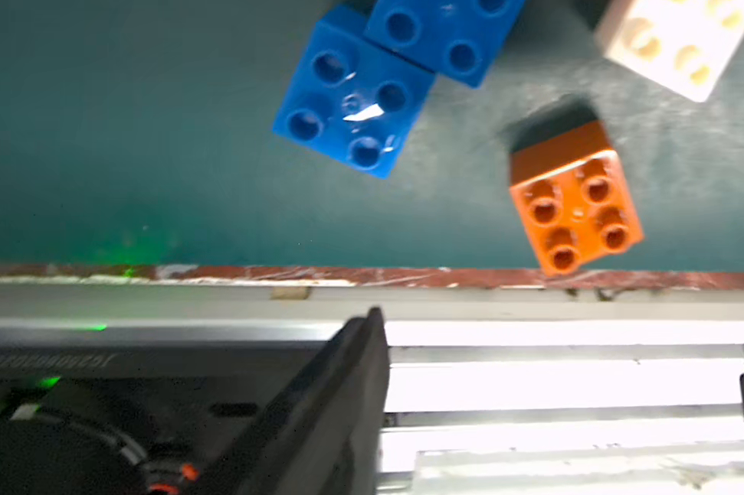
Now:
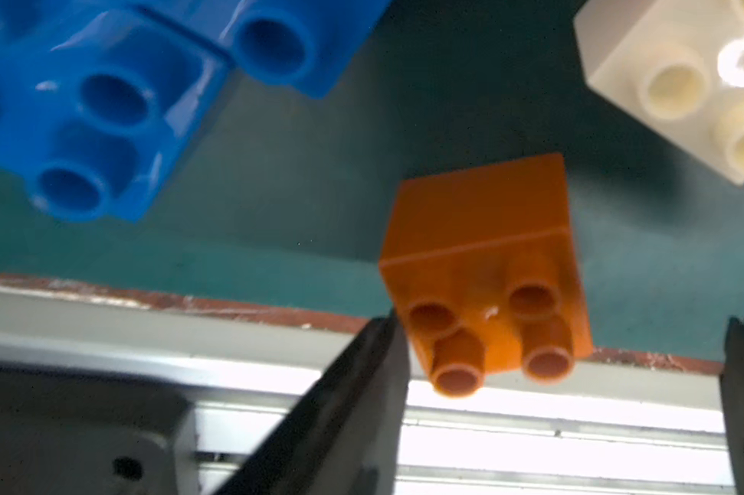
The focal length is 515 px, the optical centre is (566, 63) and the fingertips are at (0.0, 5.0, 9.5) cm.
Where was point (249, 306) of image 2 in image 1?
[417, 272]
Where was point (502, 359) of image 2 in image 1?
[588, 241]
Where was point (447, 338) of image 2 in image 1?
[554, 227]
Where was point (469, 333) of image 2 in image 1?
[566, 225]
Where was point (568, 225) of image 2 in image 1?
[612, 147]
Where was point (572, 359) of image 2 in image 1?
[630, 233]
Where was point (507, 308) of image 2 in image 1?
[586, 202]
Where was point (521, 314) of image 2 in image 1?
[595, 203]
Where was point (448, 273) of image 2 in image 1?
[550, 185]
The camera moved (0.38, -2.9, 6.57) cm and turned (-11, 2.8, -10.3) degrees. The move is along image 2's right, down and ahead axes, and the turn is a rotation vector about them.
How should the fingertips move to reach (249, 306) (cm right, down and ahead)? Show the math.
In image 1: (417, 272)
Lens distortion: small
Corrected for the turn = (417, 272) rotated by (11, -2.8, 10.3) degrees = (373, 136)
Disparity in y = 136 - 306 = -170 px
Pixels from centre = 136 - 63 = 73 px
Depth = (focal length * move down - pixels from centre * move ahead) / disparity = (515 * (-2.9) - 73 * 6.57) / (-170) = (-1493.5 - 479.61) / (-170) = -1973.11 / (-170) = 11.6 cm
Right of the camera ~ -7.2 cm
Down from the camera ~ 5.1 cm
Offset = (right, down, depth) - fingertips = (-7.2, 5.1, 11.6) - (0.0, 5.0, 9.5) = (-7.2, 0.1, 2.1) cm
Between the fingers? no
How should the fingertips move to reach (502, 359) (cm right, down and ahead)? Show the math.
In image 1: (588, 241)
Lens distortion: small
Corrected for the turn = (588, 241) rotated by (11, -2.8, 10.3) degrees = (540, 135)
Disparity in y = 135 - 359 = -224 px
Pixels from centre = 135 - 63 = 72 px
Depth = (focal length * move down - pixels from centre * move ahead) / disparity = (515 * (-2.9) - 72 * 6.57) / (-224) = (-1493.5 - 473.04) / (-224) = -1966.54 / (-224) = 8.8 cm
Right of the camera ~ -1.1 cm
Down from the camera ~ 4.7 cm
Offset = (right, down, depth) - fingertips = (-1.1, 4.7, 8.8) - (0.0, 5.0, 9.5) = (-1.1, -0.3, -0.7) cm
Between the fingers? yes
